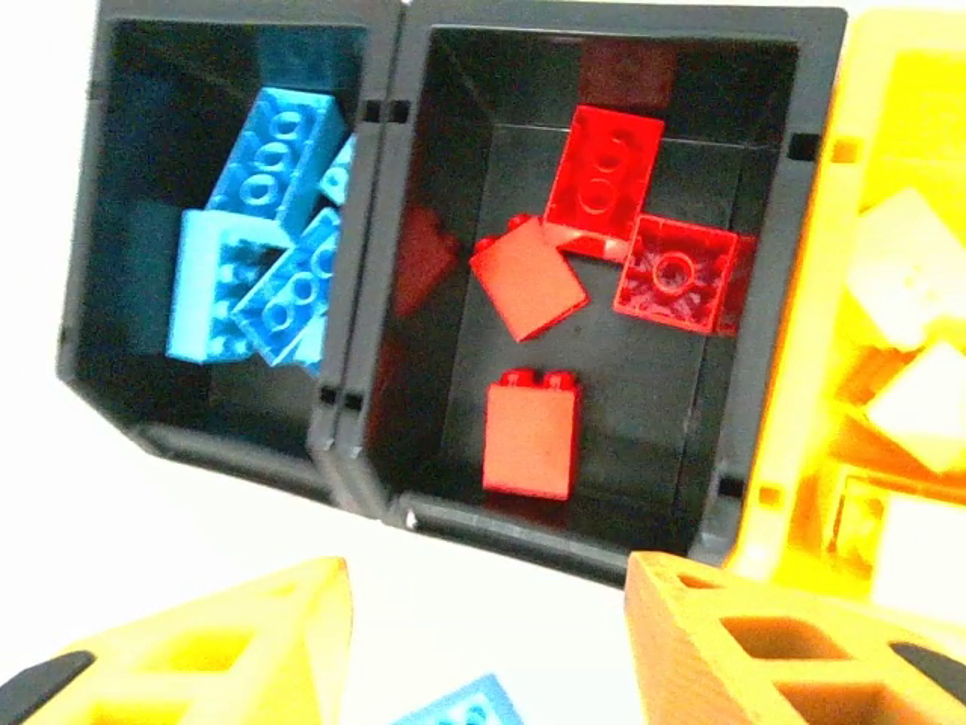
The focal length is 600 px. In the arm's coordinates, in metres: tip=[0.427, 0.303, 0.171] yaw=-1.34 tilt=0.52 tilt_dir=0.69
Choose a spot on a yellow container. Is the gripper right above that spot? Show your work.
Yellow container: at (856, 461)
Where the gripper would land: (569, 464)
Offset right in the image ~ 0.100 m
Offset up in the image ~ 0.000 m
Image right, in the arm's axes = (cos(yaw), sin(yaw)) = (cos(-1.34), sin(-1.34)) = (0.229, -0.973)
Image up, in the arm's axes = (-sin(yaw), cos(yaw)) = (0.973, 0.229)
Move = offset right * image right + offset up * image up = 0.100 * (0.229, -0.973) + 0.000 * (0.973, 0.229) = (0.023, -0.097) m
New position = tip + move = (0.427, 0.303) + (0.023, -0.097) = (0.450, 0.206) m
Length of the move = sqrt(0.023**2 + (-0.097)**2) = 0.100 m
Lined up (within 0.02 m)? 0.100 >= 0.02, so no
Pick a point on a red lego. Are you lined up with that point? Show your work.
Red lego: at (532, 416)
Where the gripper would land: (569, 464)
Offset right in the image ~ -0.013 m
Offset up in the image ~ 0.018 m
Image right, in the arm's axes = (cos(yaw), sin(yaw)) = (cos(-1.34), sin(-1.34)) = (0.229, -0.973)
Image up, in the arm's axes = (-sin(yaw), cos(yaw)) = (0.973, 0.229)
Move = offset right * image right + offset up * image up = -0.013 * (0.229, -0.973) + 0.018 * (0.973, 0.229) = (0.015, 0.017) m
New position = tip + move = (0.427, 0.303) + (0.015, 0.017) = (0.442, 0.320) m
Length of the move = sqrt(0.015**2 + 0.017**2) = 0.023 m
Lined up (within 0.02 m)? 0.023 >= 0.02, so no
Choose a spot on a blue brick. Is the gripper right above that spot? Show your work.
Blue brick: at (293, 132)
Where the gripper would land: (569, 464)
Offset right in the image ~ -0.112 m
Offset up in the image ~ 0.133 m
Image right, in the arm's axes = (cos(yaw), sin(yaw)) = (cos(-1.34), sin(-1.34)) = (0.229, -0.973)
Image up, in the arm's axes = (-sin(yaw), cos(yaw)) = (0.973, 0.229)
Move = offset right * image right + offset up * image up = -0.112 * (0.229, -0.973) + 0.133 * (0.973, 0.229) = (0.104, 0.139) m
New position = tip + move = (0.427, 0.303) + (0.104, 0.139) = (0.531, 0.442) m
Length of the move = sqrt(0.104**2 + 0.139**2) = 0.174 m
Lined up (within 0.02 m)? 0.174 >= 0.02, so no
